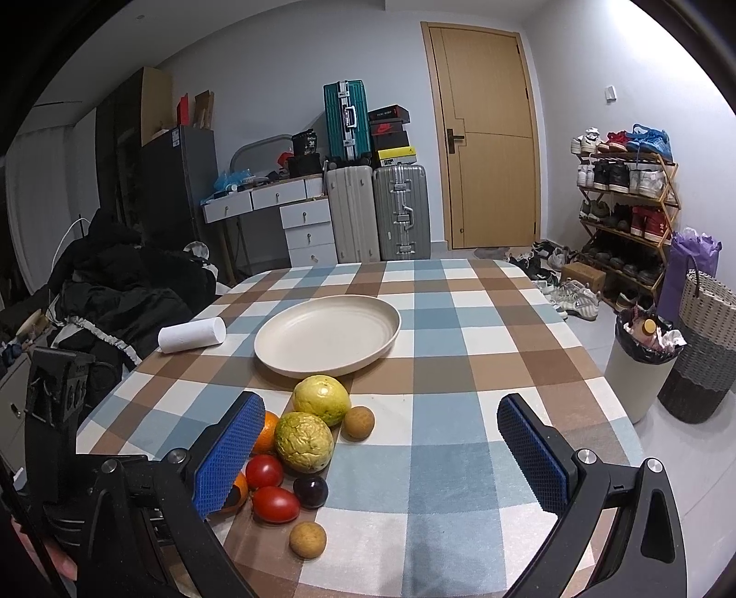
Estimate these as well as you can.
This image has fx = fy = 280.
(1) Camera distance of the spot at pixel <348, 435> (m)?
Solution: 0.246 m
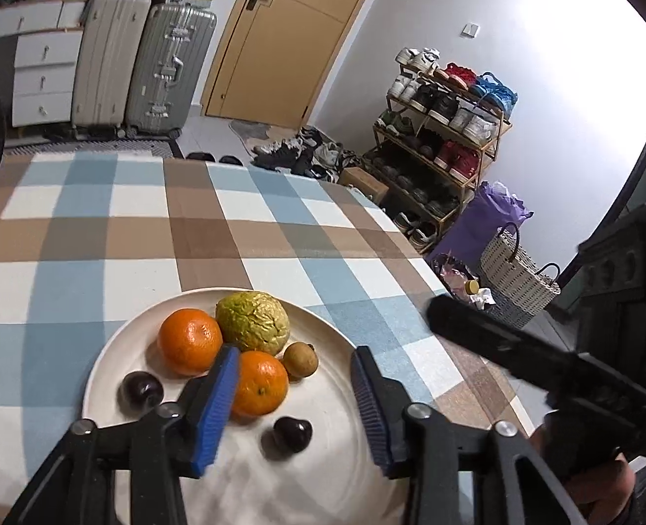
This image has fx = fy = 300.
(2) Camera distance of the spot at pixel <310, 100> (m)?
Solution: 2.271 m
